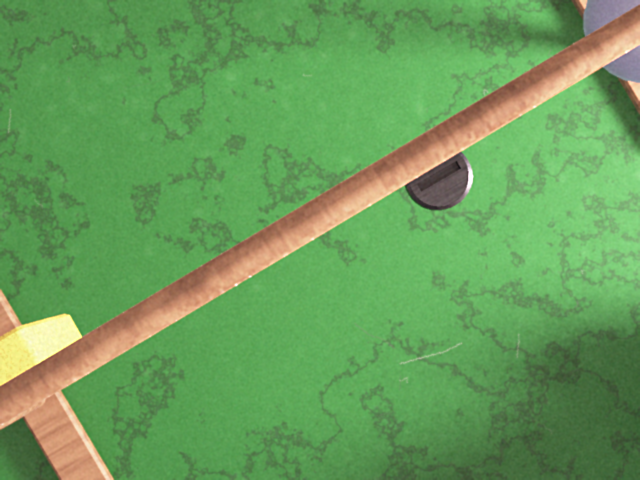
Is the point at (x=133, y=317) in front of the point at (x=206, y=462), as seen from the camera?
Yes
Is the point at (x=301, y=222) in front of the point at (x=470, y=30), as seen from the camera?
Yes
Is the bolt near (x=442, y=184) in front of the point at (x=43, y=436), as seen from the camera?
Yes
